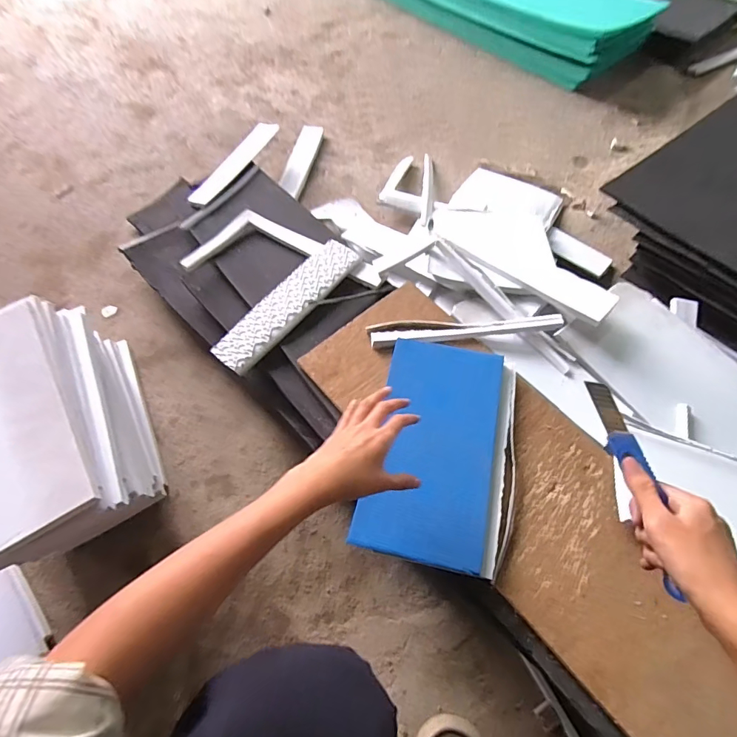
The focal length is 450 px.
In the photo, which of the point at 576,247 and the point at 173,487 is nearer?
the point at 173,487

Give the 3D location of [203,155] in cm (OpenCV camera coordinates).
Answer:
(-39.9, -51.8, 108.3)

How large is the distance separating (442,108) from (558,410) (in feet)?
2.954

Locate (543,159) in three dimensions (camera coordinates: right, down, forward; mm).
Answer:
(402, -480, 1025)

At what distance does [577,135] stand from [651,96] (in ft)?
0.822

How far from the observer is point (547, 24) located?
1.110 metres

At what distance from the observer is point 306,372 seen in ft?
2.122

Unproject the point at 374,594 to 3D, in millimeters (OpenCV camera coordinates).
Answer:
(9, 306, 604)

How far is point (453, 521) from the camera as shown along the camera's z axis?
51.4 cm

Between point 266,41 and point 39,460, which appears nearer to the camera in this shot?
point 39,460

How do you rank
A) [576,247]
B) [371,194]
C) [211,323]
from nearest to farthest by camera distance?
[211,323] < [576,247] < [371,194]

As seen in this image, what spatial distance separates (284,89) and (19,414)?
1.078 metres

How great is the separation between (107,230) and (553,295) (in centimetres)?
89.4

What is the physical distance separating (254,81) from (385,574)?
4.162 ft

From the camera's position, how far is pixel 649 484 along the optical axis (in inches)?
13.69

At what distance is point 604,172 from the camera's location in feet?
3.240

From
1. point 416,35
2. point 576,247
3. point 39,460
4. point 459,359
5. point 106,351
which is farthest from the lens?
point 416,35

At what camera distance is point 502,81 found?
1.183m

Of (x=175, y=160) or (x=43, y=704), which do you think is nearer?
(x=43, y=704)

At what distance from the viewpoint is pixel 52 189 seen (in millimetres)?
1015

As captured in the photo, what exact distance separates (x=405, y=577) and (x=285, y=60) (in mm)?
1352

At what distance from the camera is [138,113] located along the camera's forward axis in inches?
45.62

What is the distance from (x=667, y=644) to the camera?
0.479 meters
